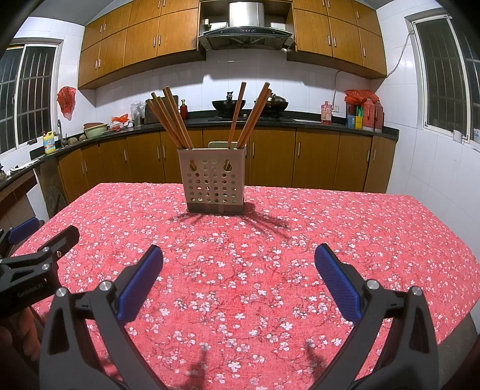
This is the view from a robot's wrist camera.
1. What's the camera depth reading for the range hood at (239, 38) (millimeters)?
1270mm
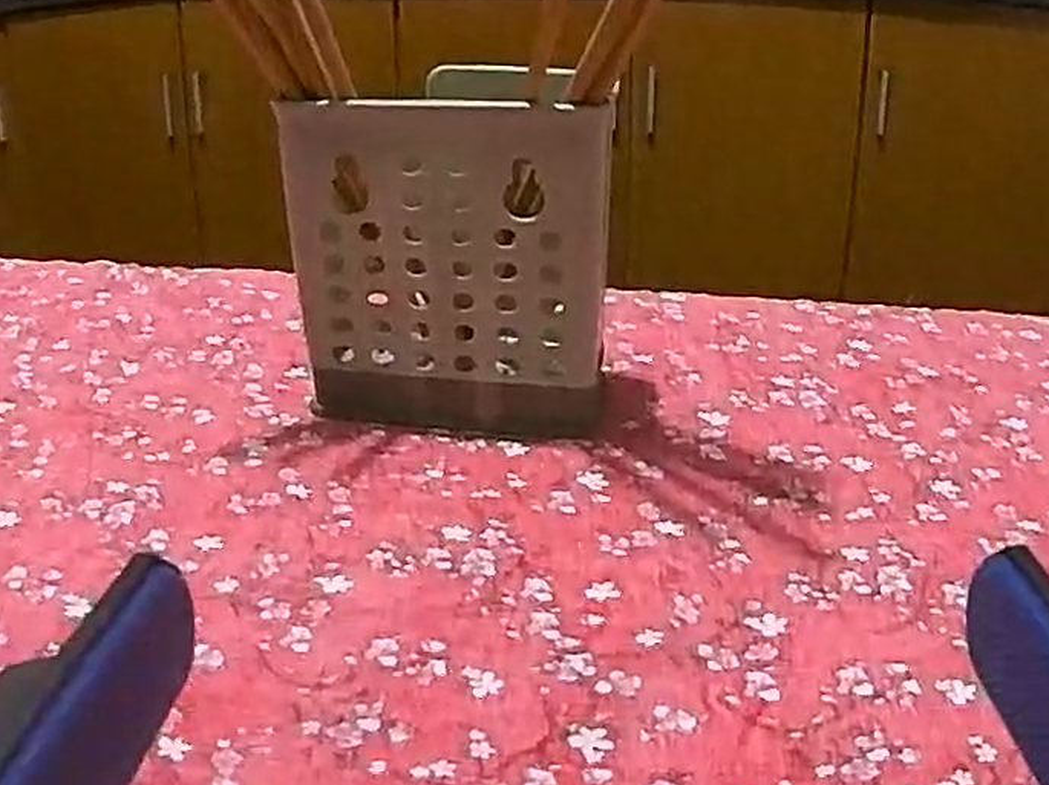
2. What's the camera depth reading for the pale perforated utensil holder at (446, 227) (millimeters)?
370mm
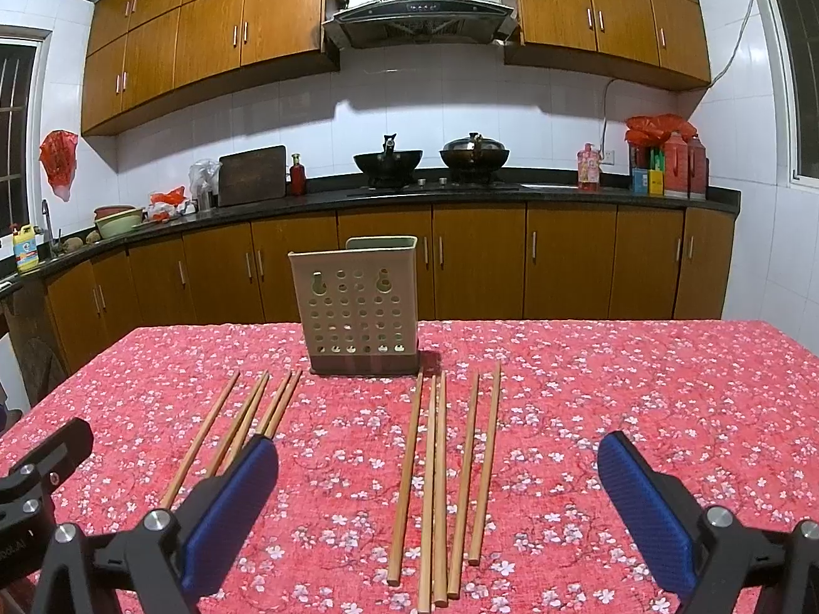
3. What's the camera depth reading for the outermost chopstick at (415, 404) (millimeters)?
370mm
